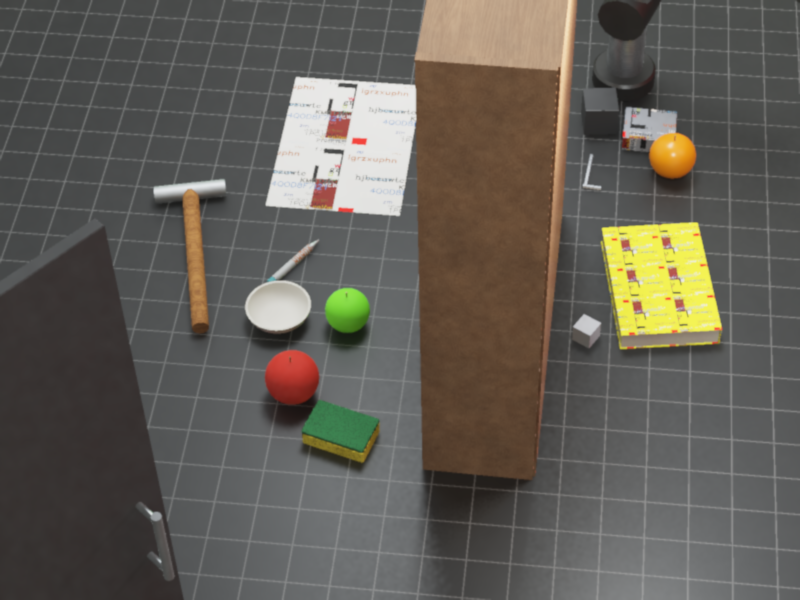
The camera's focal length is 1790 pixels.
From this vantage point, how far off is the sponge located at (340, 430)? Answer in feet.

Around 8.1 ft

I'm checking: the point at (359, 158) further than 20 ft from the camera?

No

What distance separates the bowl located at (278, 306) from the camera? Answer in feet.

Around 8.7 ft

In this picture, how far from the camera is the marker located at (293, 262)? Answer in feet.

Around 8.8 ft

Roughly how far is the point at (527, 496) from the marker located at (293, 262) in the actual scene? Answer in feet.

Around 1.8 ft

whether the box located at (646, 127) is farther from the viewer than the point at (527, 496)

Yes

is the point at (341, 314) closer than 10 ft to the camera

Yes

